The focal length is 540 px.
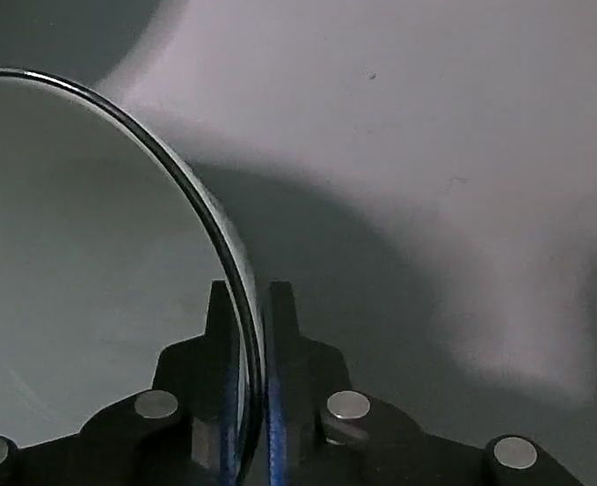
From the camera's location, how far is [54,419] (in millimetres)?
143

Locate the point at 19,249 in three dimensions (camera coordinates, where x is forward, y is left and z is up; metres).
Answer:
(0.130, 0.073, -0.003)

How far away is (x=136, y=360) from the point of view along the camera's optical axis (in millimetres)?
141

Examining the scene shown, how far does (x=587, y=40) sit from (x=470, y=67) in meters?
0.035

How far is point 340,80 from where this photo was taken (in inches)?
5.16

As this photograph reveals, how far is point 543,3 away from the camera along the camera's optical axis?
122mm

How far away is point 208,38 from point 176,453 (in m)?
0.105

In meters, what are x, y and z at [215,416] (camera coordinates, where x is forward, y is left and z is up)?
(0.080, 0.012, -0.027)

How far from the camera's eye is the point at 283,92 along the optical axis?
133mm

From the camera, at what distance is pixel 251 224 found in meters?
0.137

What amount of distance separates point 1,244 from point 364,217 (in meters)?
0.095

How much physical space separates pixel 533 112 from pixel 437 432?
0.284ft

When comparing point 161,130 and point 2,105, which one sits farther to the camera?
point 161,130

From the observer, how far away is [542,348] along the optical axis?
0.431 ft

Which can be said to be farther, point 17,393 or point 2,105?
point 17,393

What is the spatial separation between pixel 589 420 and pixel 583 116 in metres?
0.082

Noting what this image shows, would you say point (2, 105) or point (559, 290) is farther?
point (559, 290)

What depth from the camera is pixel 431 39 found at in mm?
127

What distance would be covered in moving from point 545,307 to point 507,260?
0.017 metres

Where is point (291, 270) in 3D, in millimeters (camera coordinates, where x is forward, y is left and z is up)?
(137, 2, -7)

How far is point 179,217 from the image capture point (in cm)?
13.0
